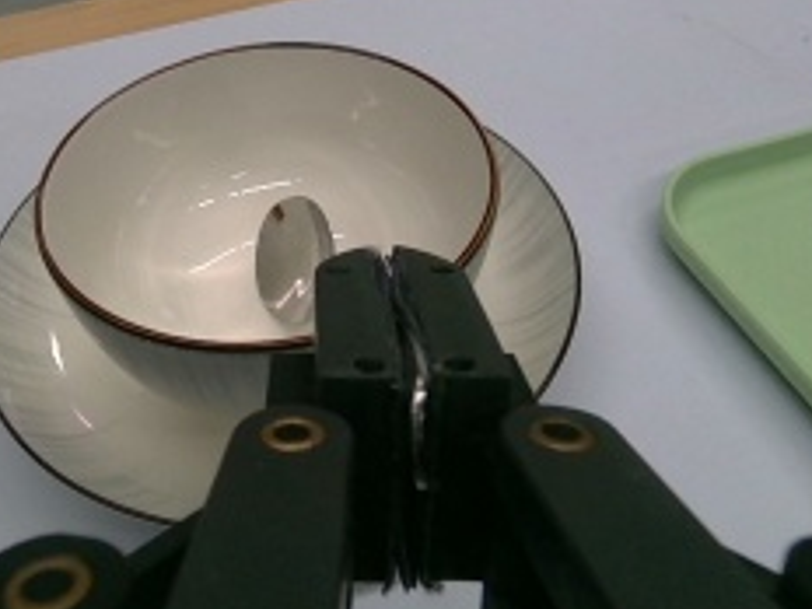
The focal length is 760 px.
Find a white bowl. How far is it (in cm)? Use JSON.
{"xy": [257, 124], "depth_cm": 23.4}
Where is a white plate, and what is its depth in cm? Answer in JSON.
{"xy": [127, 442], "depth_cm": 20.8}
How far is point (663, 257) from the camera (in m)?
0.26
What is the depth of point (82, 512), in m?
0.21
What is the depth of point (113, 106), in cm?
21.7
